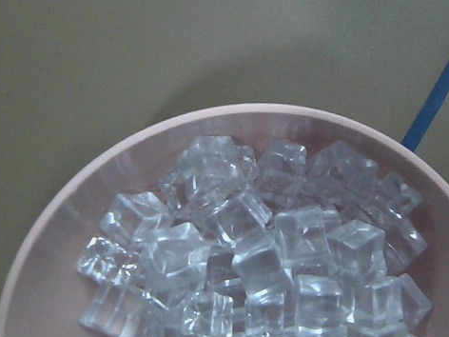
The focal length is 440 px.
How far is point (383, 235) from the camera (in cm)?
20.6
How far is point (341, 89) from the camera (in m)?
0.27
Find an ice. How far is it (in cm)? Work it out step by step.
Position in the image: (132, 216)
Edge pixels: (114, 239), (156, 196)
Apparent size = sqrt((156 - 114)^2 + (239 - 196)^2) = 60 px
Actual size ≈ 2.7 cm
Depth = focal length * actual size / apparent size = 440 * 2.7 / 60 = 19.8 cm
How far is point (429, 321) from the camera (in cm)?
21.9
